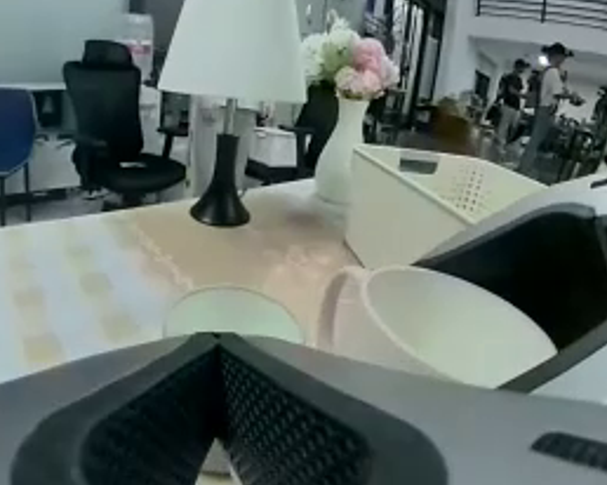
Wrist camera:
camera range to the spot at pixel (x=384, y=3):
4.018 meters.
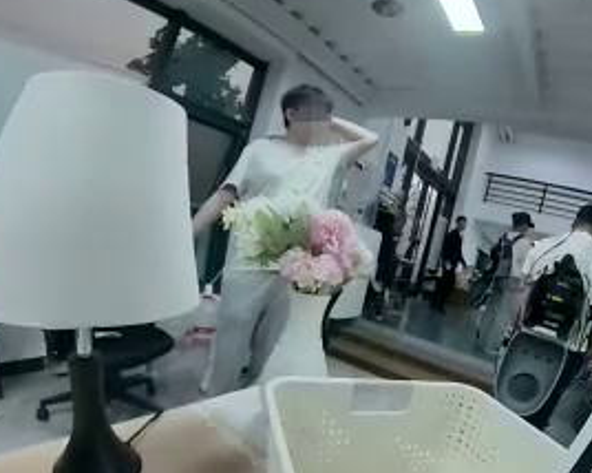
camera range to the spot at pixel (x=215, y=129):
2.996 meters.
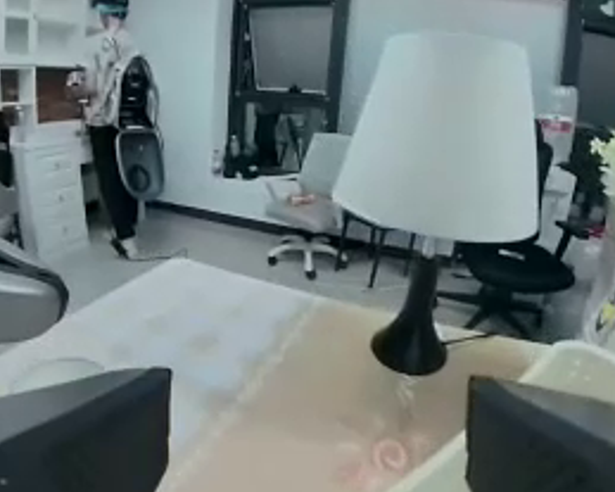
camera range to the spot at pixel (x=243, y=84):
2.875 meters.
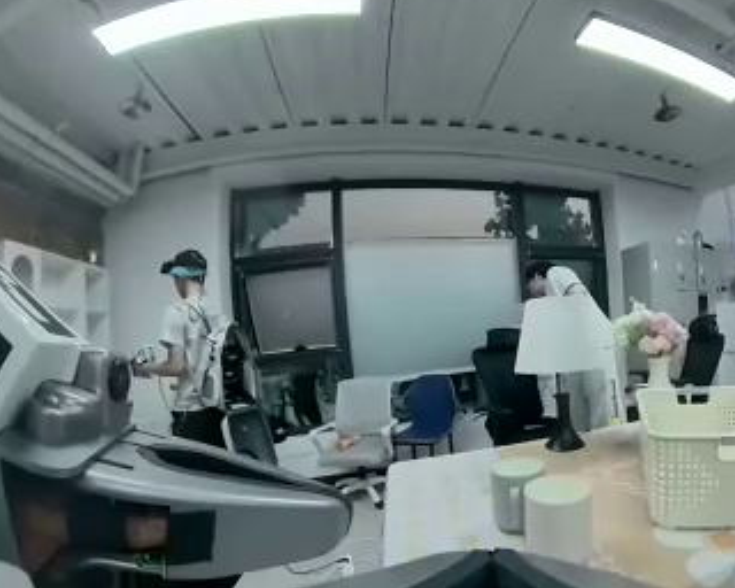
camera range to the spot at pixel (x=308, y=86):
2.481 meters.
